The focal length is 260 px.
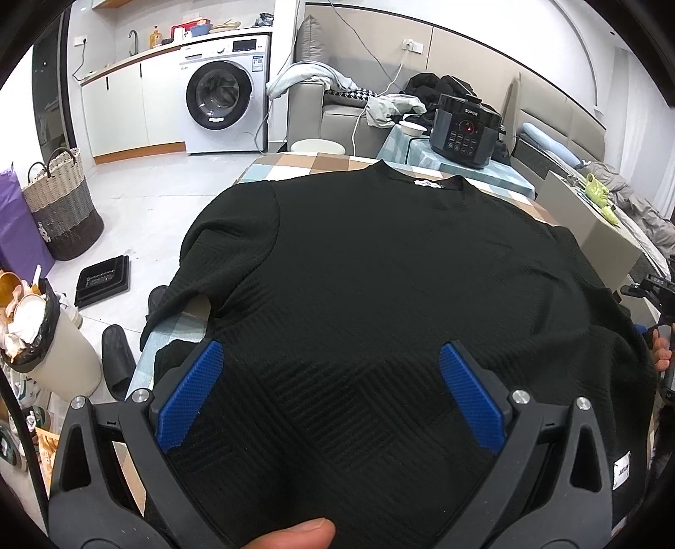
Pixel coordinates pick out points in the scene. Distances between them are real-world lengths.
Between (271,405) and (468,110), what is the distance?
3.843 feet

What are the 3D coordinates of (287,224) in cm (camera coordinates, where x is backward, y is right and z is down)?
(-37.5, -6.0, -6.0)

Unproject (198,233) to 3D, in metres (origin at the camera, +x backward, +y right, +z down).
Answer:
(-0.342, -0.189, -0.045)

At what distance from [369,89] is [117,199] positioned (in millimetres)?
2291

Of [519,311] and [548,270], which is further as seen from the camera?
[548,270]

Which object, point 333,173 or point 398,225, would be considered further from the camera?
point 333,173

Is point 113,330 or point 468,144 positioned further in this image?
point 468,144

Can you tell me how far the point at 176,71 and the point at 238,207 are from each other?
206.3cm

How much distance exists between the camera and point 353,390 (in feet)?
0.615

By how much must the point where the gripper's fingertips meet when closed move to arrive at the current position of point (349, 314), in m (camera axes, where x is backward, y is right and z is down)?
(-0.151, 0.025, 0.020)

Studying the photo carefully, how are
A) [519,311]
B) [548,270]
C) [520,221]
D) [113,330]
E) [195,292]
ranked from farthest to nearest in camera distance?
[113,330] → [520,221] → [548,270] → [519,311] → [195,292]

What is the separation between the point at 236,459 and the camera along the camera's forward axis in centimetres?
14.6

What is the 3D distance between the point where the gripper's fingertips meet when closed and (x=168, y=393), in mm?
83

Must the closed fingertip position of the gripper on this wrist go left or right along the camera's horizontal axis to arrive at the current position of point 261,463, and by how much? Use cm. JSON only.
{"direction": "left", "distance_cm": 5.0}

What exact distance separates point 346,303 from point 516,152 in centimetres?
301.8

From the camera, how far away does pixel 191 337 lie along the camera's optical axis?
9.02 inches

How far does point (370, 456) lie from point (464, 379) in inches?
5.41

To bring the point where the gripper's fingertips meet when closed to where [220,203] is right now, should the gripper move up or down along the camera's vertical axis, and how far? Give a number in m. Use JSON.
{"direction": "up", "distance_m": 0.133}

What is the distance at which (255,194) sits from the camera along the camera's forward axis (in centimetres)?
41.2

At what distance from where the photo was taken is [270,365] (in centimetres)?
17.6

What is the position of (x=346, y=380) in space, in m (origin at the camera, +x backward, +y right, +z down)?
(-0.188, 0.015, 0.091)

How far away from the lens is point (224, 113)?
1.557 m

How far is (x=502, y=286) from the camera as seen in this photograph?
13.42 inches

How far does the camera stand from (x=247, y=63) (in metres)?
1.341

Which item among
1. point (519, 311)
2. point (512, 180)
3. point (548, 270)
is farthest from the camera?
point (512, 180)

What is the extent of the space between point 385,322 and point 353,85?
6.359 ft

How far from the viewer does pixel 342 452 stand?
0.166 metres
